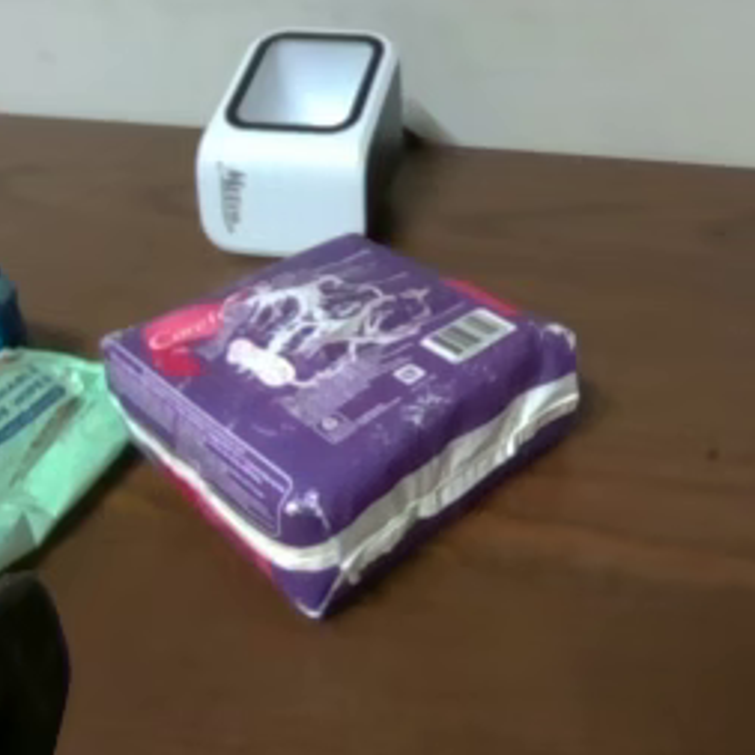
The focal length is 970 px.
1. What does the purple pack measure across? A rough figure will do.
approx. 118 mm
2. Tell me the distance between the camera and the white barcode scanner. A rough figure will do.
approx. 468 mm
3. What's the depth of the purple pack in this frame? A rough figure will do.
approx. 308 mm
